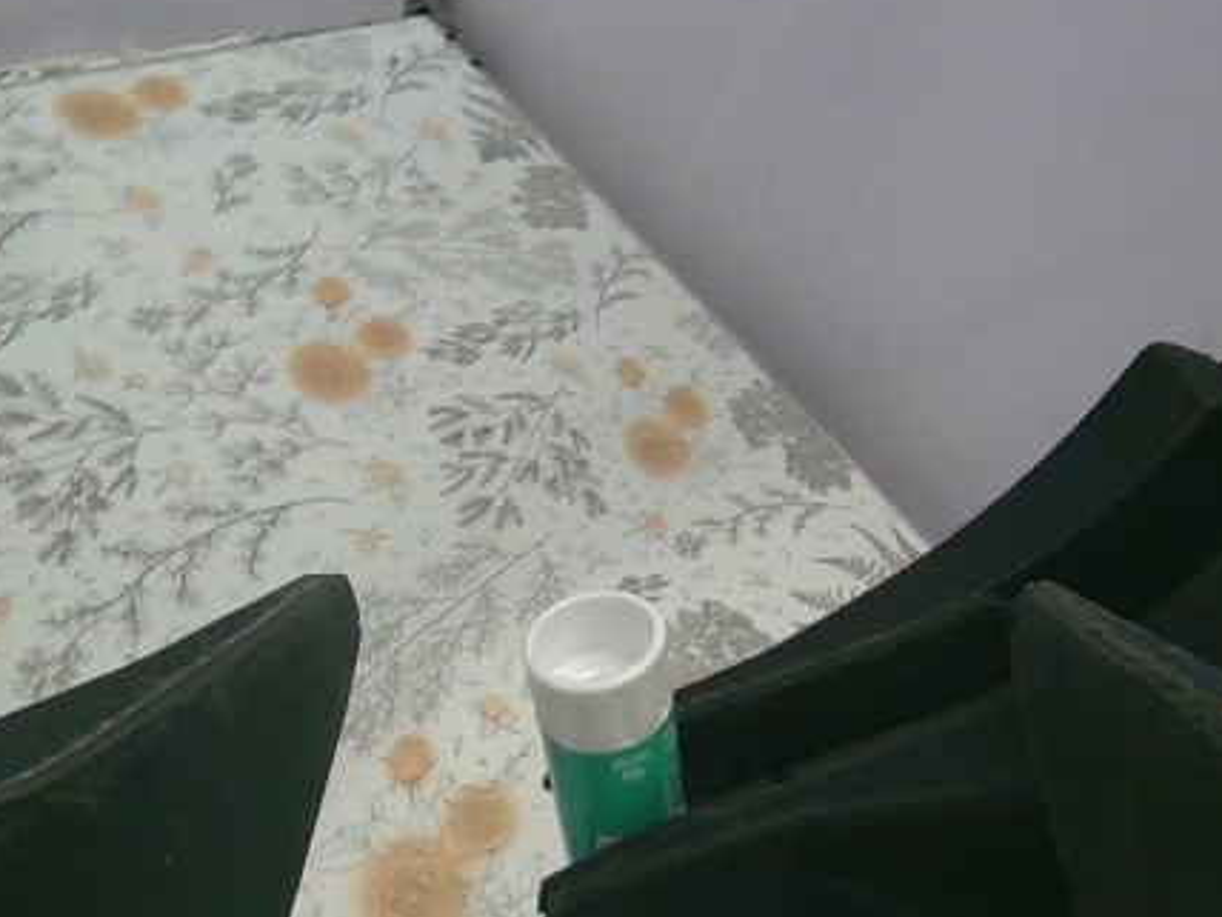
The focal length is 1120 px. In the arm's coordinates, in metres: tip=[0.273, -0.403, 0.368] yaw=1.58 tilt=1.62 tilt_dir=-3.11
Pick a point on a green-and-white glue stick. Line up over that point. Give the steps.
Green-and-white glue stick: pixel (595, 672)
Spot straight below the gripper: (666, 623)
Offset right in the image ≈ -0.009 m
Offset up in the image ≈ -0.008 m
Image right, in the arm's axes = (cos(yaw), sin(yaw)) = (cos(1.58), sin(1.58)) = (-0.009, 1.000)
Image up, in the arm's axes = (-sin(yaw), cos(yaw)) = (-1.000, -0.009)
Move = offset right × image right + offset up × image up = -0.009 × (-0.009, 1.000) + (-0.008) × (-1.000, -0.009) = (0.008, -0.009) m
Goal = tip + move = (0.273, -0.403) + (0.008, -0.009) = (0.281, -0.412) m
Length of the move = √(0.008² + (-0.009)²) = 0.012 m
Lined up already (within 0.02 m)? 0.012 < 0.02, so yes
